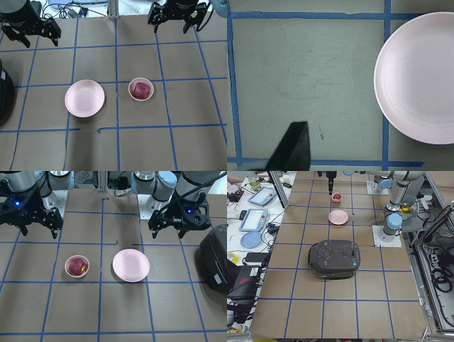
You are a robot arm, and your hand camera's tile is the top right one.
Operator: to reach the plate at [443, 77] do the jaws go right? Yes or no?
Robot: yes
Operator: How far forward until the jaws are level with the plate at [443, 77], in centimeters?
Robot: 33.2cm
